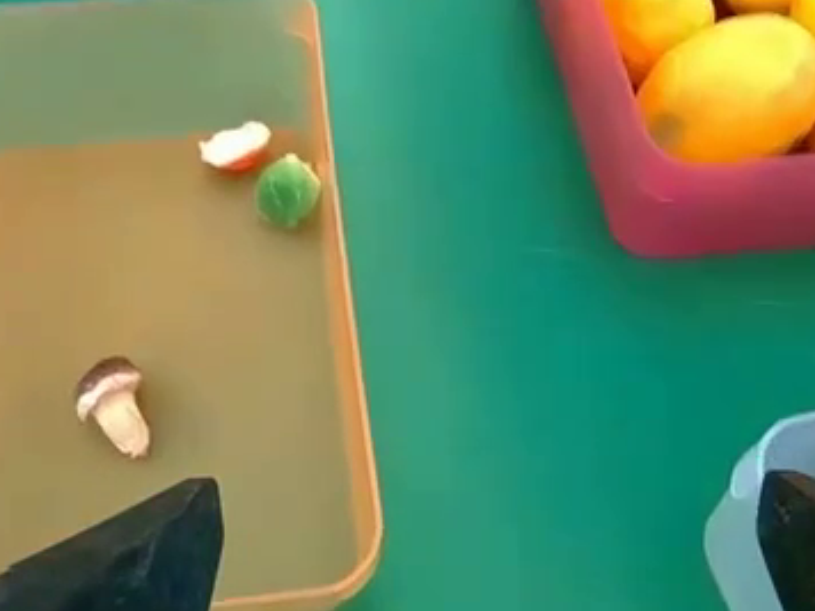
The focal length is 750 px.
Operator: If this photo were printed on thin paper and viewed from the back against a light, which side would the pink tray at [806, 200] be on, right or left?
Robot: left
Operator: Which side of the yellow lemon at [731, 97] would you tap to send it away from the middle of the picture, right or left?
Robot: left
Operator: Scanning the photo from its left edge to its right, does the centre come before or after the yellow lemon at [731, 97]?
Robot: before
